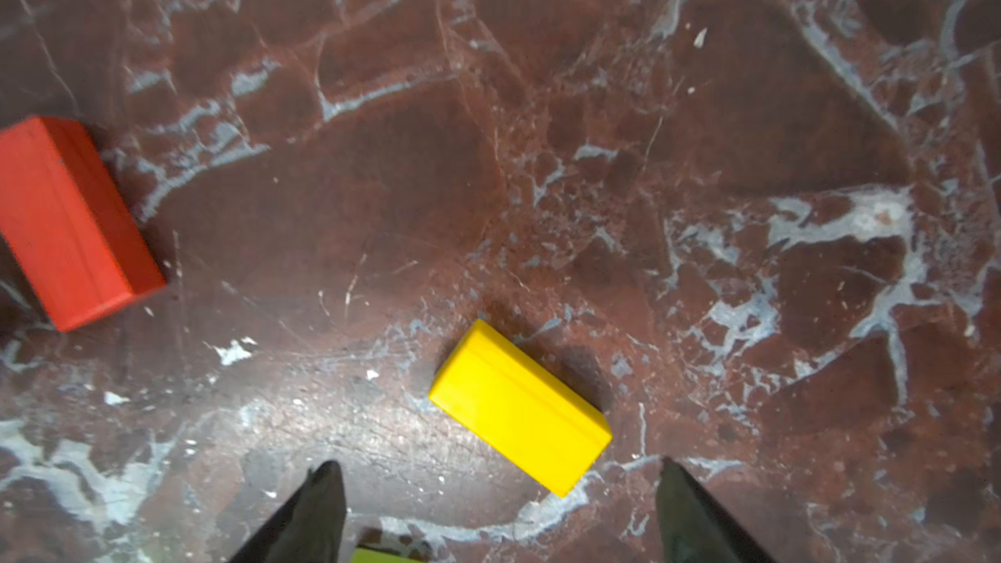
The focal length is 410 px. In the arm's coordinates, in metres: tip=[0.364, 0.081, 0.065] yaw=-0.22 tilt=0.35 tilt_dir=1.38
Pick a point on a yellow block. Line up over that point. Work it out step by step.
Yellow block: at (493, 388)
Where the gripper would land: (502, 387)
Gap right in the picture ~ -0.003 m
Gap up in the picture ~ 0.000 m
Picture right, in the arm's axes = (cos(yaw), sin(yaw)) = (cos(-0.22), sin(-0.22)) = (0.976, -0.218)
Picture up, in the arm's axes = (-sin(yaw), cos(yaw)) = (0.218, 0.976)
Move = gap right * picture right + gap up * picture up = -0.003 * (0.976, -0.218) + 0.000 * (0.218, 0.976) = (-0.003, 0.001) m
Goal = tip + move = (0.364, 0.081) + (-0.003, 0.001) = (0.361, 0.082) m
Distance to move = sqrt((-0.003)**2 + 0.001**2) = 0.003 m
Lined up before moving (within 0.02 m)? 0.003 < 0.02, so yes
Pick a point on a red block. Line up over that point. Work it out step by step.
Red block: at (36, 171)
Where the gripper would land: (502, 387)
Gap right in the picture ~ -0.149 m
Gap up in the picture ~ 0.067 m
Picture right, in the arm's axes = (cos(yaw), sin(yaw)) = (cos(-0.22), sin(-0.22)) = (0.976, -0.218)
Picture up, in the arm's axes = (-sin(yaw), cos(yaw)) = (0.218, 0.976)
Move = gap right * picture right + gap up * picture up = -0.149 * (0.976, -0.218) + 0.067 * (0.218, 0.976) = (-0.131, 0.098) m
Goal = tip + move = (0.364, 0.081) + (-0.131, 0.098) = (0.233, 0.179) m
Distance to move = sqrt((-0.131)**2 + 0.098**2) = 0.164 m
Lined up before moving (within 0.02 m)? 0.164 >= 0.02, so no
